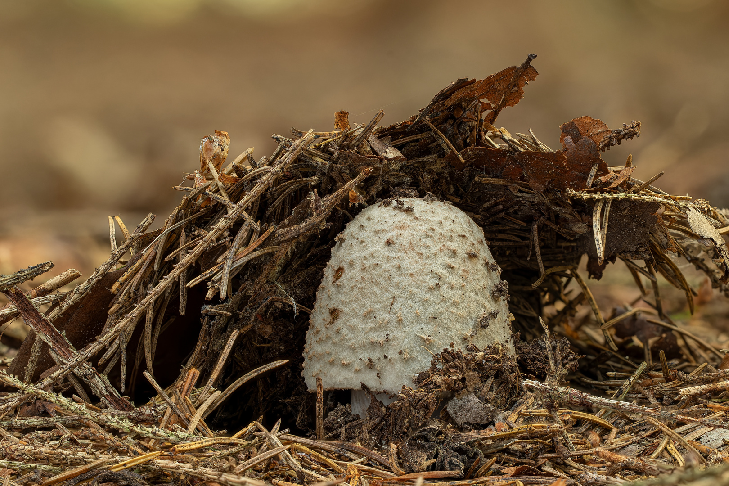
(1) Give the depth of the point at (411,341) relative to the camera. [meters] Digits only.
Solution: 0.102
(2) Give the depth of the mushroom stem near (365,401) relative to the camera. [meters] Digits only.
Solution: 0.108
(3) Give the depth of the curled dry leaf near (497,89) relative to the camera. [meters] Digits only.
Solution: 0.116
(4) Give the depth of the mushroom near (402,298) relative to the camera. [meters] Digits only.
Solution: 0.106
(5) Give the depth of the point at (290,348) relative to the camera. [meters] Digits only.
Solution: 0.126
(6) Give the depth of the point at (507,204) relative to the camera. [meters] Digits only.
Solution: 0.128
